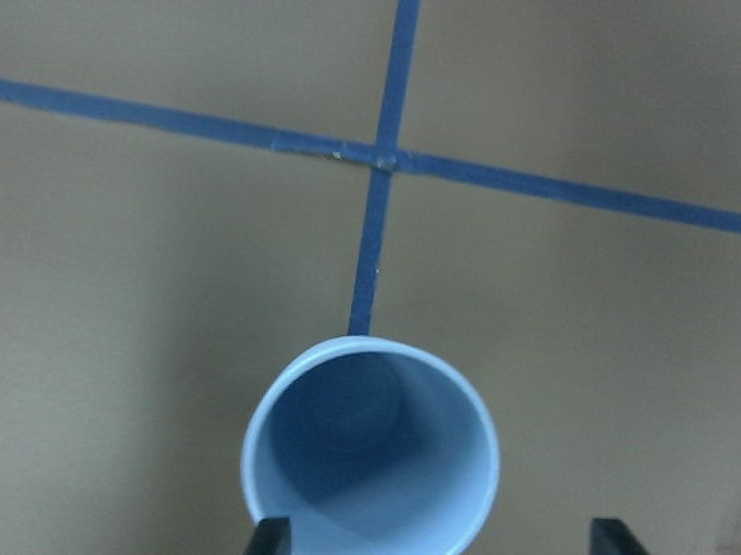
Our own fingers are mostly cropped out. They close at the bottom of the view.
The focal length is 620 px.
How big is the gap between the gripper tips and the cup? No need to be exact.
0.14 m in a straight line.

